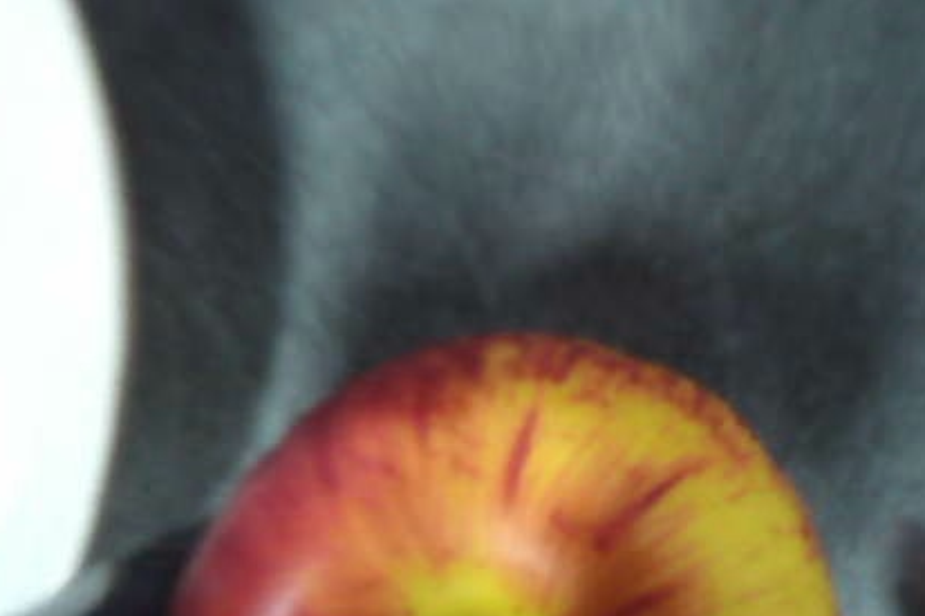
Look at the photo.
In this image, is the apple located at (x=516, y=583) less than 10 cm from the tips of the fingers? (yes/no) Yes
